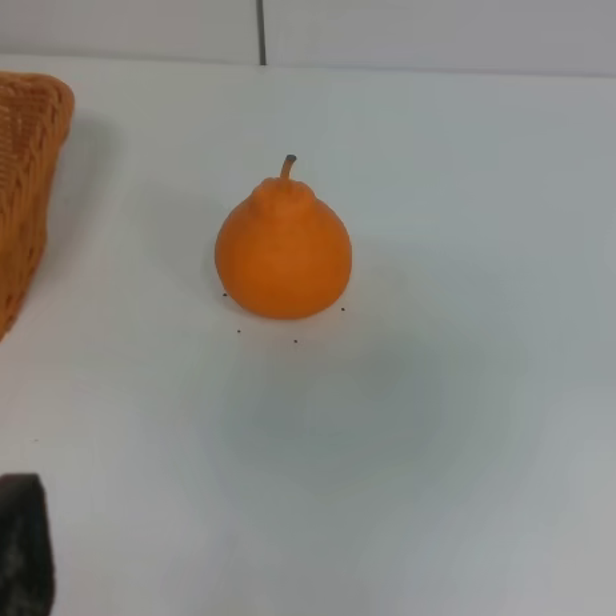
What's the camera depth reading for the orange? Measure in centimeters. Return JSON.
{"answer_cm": 46.0}
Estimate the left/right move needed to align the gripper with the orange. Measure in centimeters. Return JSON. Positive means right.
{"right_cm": -2.6}
